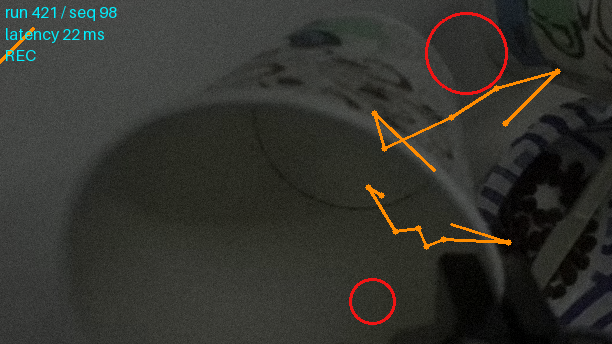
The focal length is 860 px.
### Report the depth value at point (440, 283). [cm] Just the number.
15.6

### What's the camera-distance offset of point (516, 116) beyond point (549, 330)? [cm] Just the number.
27.6

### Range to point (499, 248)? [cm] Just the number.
41.5

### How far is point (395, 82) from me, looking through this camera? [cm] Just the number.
19.7

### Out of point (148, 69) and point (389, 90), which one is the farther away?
point (148, 69)

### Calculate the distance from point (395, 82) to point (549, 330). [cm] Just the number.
8.0

